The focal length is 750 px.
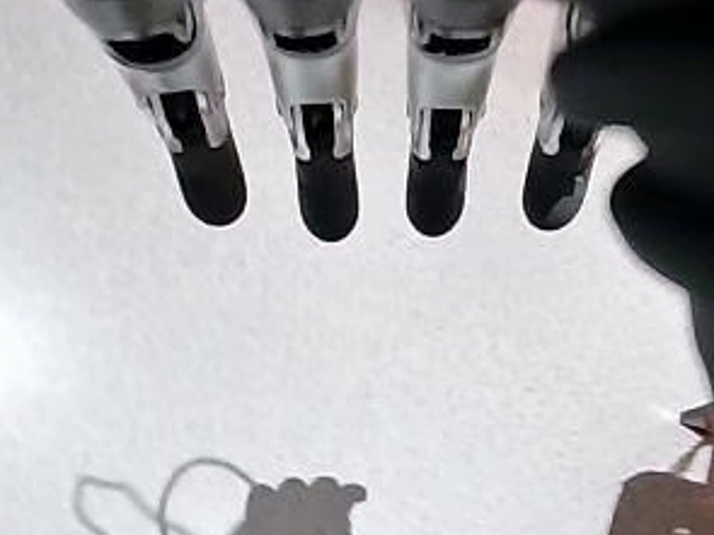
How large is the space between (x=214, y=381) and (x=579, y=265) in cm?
33.1

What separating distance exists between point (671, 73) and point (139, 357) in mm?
529

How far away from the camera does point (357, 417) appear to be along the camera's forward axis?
1.835 feet

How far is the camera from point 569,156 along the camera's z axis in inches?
6.56

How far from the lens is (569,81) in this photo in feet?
0.229

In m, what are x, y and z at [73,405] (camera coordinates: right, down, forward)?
(-0.200, 0.096, 0.523)

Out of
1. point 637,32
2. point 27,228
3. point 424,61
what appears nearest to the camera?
point 637,32

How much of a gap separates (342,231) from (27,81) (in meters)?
0.528

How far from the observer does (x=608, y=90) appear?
0.066 metres

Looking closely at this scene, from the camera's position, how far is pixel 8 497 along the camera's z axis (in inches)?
19.08

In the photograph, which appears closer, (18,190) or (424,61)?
(424,61)

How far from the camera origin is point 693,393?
637 millimetres

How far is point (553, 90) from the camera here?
7.4 cm

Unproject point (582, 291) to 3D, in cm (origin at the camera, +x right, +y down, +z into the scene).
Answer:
(19.1, 2.2, 66.0)

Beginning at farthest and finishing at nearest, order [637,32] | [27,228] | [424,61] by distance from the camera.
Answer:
[27,228]
[424,61]
[637,32]

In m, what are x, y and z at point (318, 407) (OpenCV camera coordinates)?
(-0.029, 0.104, 0.558)

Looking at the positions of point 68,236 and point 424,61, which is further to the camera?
point 68,236

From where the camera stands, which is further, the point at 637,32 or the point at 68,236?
the point at 68,236

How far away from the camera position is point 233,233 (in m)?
0.616

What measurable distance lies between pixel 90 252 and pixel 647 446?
460 millimetres

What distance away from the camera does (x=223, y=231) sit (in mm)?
616

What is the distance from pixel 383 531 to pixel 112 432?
0.206 meters

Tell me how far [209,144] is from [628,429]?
53.3 cm
